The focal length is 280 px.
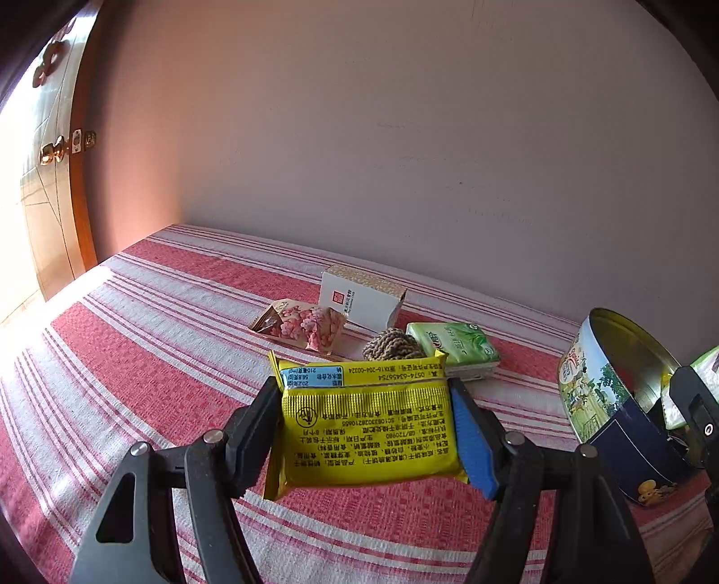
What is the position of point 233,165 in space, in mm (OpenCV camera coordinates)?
(-203, -227, 364)

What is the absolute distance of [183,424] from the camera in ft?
0.46

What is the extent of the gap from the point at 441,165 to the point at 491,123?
9.3 cm

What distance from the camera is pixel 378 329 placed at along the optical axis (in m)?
0.25

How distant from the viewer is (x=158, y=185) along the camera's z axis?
0.41 metres

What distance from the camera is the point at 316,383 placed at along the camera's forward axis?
0.10m

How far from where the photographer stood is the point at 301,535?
103 millimetres

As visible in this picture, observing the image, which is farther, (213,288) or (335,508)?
(213,288)

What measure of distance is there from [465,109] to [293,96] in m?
0.23

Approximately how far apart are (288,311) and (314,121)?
27.0 centimetres

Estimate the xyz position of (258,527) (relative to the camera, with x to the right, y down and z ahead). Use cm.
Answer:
(-5.3, 11.3, 10.1)

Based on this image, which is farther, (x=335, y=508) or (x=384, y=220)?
(x=384, y=220)

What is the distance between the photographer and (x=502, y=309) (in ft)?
1.12

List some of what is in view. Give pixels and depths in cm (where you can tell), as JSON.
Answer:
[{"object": "printed picture band", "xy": [584, 386]}, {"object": "table", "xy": [135, 360], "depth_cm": 16.8}]

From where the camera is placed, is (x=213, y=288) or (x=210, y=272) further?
(x=210, y=272)

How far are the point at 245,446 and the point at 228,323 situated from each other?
0.19 meters

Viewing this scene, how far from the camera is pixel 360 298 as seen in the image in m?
0.25

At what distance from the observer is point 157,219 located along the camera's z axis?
44.7 cm
